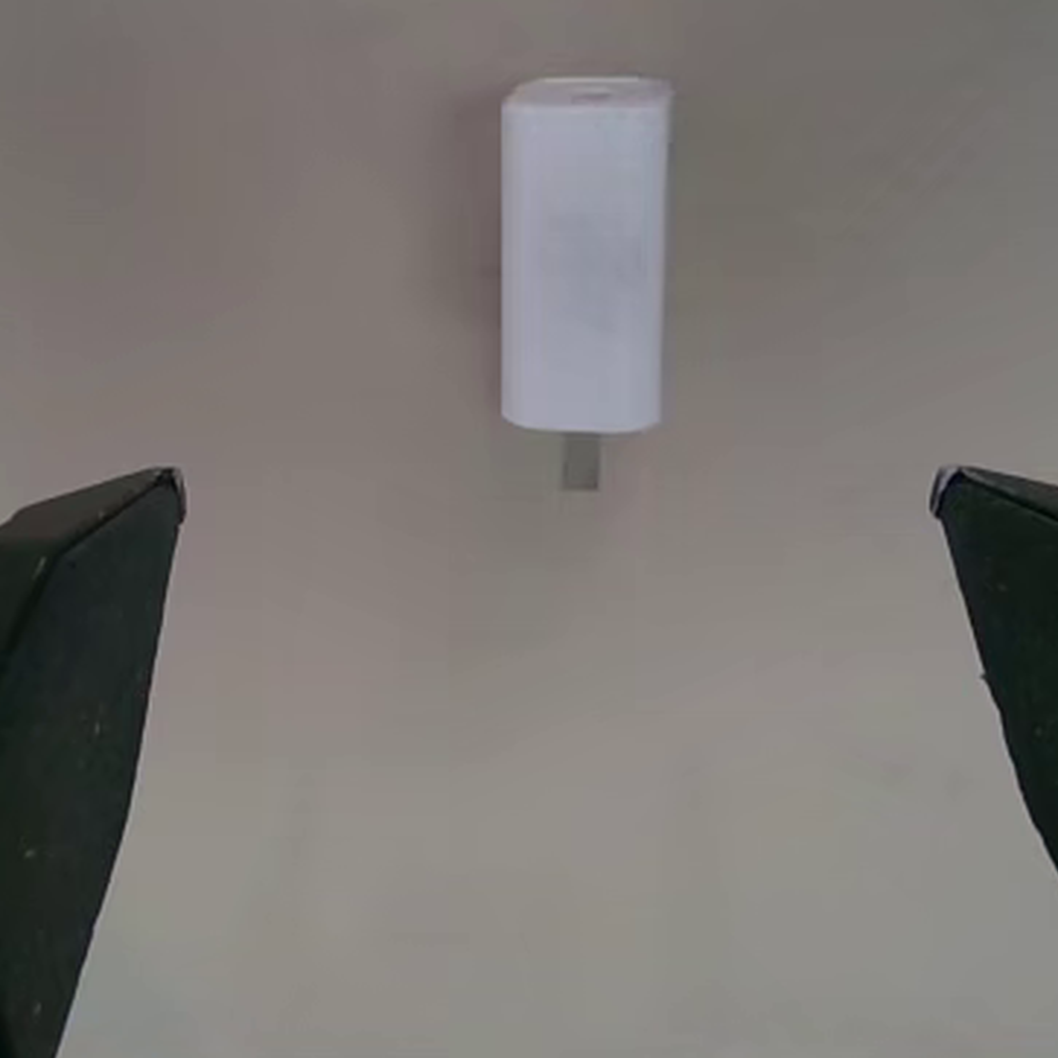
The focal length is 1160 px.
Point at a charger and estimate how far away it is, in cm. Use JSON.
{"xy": [590, 252], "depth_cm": 16.4}
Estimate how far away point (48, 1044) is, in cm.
7.0
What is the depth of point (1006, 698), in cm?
9.2
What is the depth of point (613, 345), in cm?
16.8
